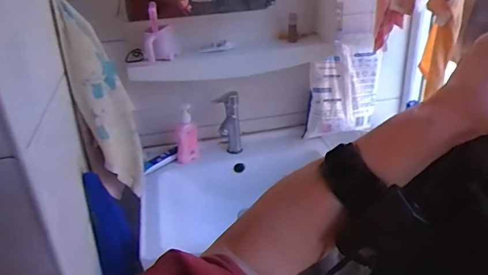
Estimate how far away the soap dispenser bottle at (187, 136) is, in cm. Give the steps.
Opposite edges: (186, 103), (188, 162)
Real size ~ 17.6 cm
Size in pixels = sqrt((188 - 186)**2 + (162 - 103)**2) = 59 px
Focal length ~ 420 px
Distance = focal length * real size / size in pixels = 420 * 17.6 / 59 = 125.3 cm
